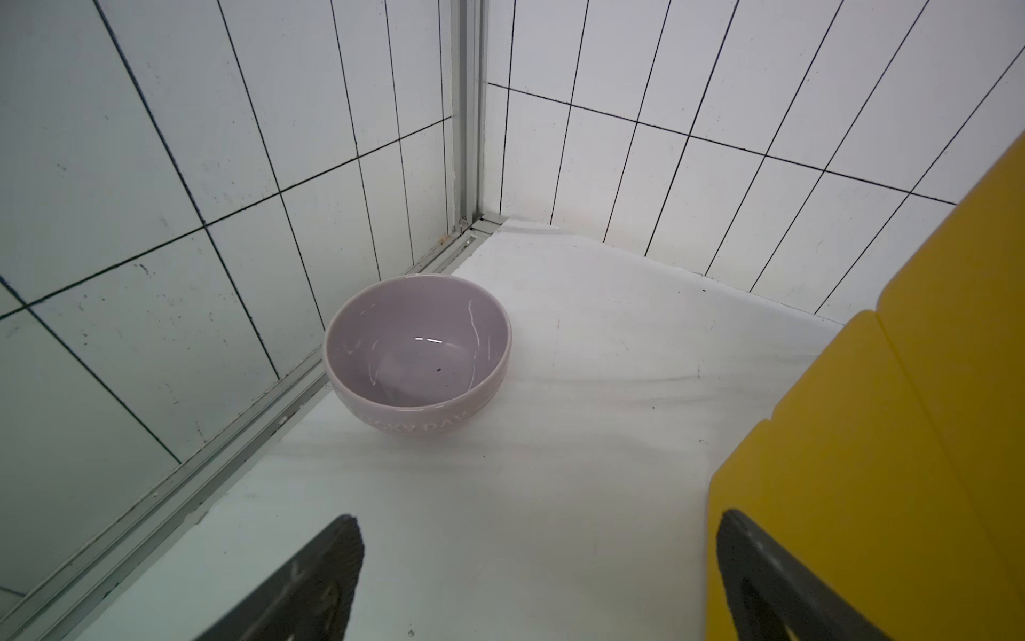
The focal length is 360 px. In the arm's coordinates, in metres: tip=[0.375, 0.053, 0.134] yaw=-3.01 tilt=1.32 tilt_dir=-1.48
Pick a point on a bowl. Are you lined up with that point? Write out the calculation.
Bowl: pixel (418, 341)
Spot straight below the gripper: (491, 631)
Error right in the picture ~ -0.071 m
Error up in the picture ~ 0.160 m
Picture right, in the arm's axes = (cos(yaw), sin(yaw)) = (cos(-3.01), sin(-3.01)) = (-0.991, -0.131)
Picture up, in the arm's axes = (-sin(yaw), cos(yaw)) = (0.131, -0.991)
Move = error right * picture right + error up * picture up = -0.071 * (-0.991, -0.131) + 0.160 * (0.131, -0.991) = (0.091, -0.149) m
New position = tip + move = (0.375, 0.053) + (0.091, -0.149) = (0.466, -0.096) m
Length of the move = sqrt(0.091**2 + (-0.149)**2) = 0.175 m
Lined up (within 0.02 m)? 0.175 >= 0.02, so no
